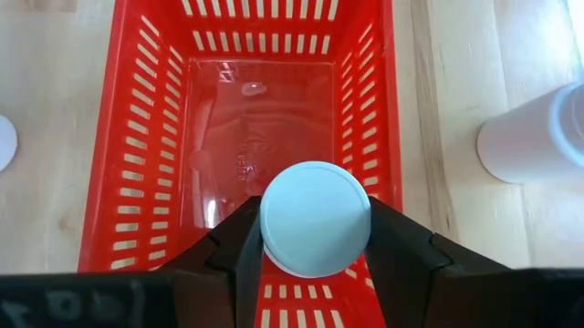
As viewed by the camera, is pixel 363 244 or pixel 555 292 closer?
pixel 555 292

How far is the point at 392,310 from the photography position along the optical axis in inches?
3.23

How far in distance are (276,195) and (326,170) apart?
0.02 m

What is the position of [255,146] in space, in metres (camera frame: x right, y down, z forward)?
(-0.021, -0.010, 0.182)

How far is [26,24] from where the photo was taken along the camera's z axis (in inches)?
6.34

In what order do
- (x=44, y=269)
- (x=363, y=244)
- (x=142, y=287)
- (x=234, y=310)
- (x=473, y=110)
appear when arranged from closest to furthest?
(x=142, y=287), (x=234, y=310), (x=363, y=244), (x=44, y=269), (x=473, y=110)

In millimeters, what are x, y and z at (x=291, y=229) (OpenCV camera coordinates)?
(0, 20, 90)

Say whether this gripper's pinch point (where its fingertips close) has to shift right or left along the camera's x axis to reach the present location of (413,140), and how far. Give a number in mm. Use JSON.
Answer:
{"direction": "right", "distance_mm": 56}

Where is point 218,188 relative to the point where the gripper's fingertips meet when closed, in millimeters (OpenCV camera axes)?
(-54, -3, 71)

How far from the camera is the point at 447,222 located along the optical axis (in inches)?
6.11

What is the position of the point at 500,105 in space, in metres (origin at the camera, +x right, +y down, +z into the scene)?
(0.119, -0.033, 0.166)

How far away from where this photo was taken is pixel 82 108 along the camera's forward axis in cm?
15.6

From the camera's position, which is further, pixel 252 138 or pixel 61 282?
pixel 252 138

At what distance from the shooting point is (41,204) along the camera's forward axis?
0.484 feet

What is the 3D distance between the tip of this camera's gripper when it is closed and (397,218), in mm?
31

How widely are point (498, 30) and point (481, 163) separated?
82 mm

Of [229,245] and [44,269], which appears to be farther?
[44,269]

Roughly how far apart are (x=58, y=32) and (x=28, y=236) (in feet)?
0.36

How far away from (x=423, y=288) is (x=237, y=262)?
0.04 m

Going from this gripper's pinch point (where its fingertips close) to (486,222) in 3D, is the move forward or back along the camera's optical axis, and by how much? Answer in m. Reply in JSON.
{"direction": "forward", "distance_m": 0.047}

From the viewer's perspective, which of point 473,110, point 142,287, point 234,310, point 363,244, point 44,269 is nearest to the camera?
point 142,287

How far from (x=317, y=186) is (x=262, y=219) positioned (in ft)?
0.07

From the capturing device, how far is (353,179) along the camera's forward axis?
95 millimetres

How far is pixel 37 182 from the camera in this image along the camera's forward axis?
0.489 ft

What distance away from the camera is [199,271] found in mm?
58

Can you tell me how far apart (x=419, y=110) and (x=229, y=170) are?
0.11 metres

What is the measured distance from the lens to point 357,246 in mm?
90
